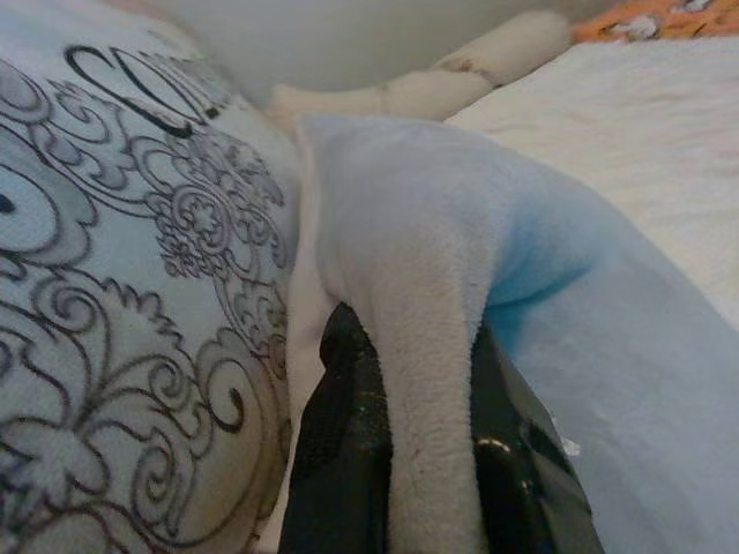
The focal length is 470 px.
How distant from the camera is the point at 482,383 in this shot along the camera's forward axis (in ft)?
0.208

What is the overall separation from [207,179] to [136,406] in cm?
13.1

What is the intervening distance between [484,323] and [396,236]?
21 mm

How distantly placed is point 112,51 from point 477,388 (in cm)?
26.7

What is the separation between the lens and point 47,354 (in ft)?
0.326

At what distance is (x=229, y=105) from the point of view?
1.094ft

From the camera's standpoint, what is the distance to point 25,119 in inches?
5.69

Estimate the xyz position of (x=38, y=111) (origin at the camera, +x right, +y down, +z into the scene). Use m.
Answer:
(-0.109, -0.055, 0.152)

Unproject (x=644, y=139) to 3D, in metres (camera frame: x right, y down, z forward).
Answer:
(0.372, -0.193, 0.634)

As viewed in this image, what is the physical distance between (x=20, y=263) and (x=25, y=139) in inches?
2.09

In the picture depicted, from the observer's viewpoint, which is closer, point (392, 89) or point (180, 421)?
point (180, 421)

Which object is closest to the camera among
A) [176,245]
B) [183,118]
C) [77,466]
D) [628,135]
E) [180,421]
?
[77,466]

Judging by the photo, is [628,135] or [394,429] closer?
[394,429]

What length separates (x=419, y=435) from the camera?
60 millimetres

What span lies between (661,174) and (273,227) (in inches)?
20.04

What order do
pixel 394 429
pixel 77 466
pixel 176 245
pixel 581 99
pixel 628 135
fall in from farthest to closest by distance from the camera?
pixel 581 99, pixel 628 135, pixel 176 245, pixel 77 466, pixel 394 429

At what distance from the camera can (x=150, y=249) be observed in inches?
5.87

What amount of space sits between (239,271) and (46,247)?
77 millimetres

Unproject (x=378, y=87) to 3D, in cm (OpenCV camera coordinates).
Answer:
(1.3, -41.2, 99.9)

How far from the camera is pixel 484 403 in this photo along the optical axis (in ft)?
0.202

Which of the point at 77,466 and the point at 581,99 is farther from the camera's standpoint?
the point at 581,99

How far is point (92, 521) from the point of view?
9.5cm

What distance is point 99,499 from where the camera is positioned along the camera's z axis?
0.321 ft
